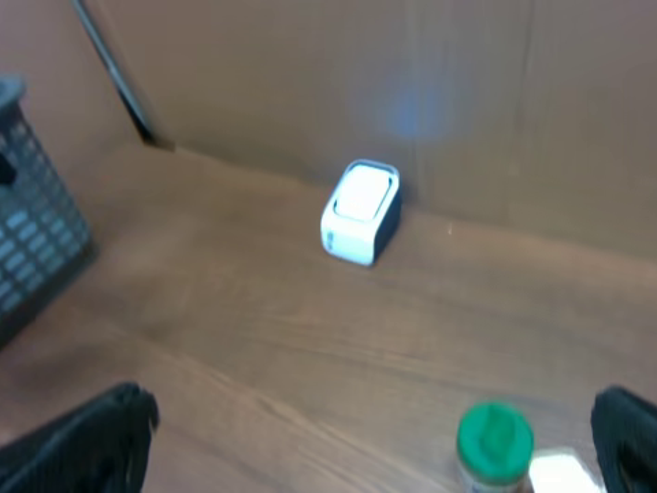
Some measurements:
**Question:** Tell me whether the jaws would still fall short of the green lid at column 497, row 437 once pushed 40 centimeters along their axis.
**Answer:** no

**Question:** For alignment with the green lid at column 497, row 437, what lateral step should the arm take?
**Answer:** right: 98 millimeters

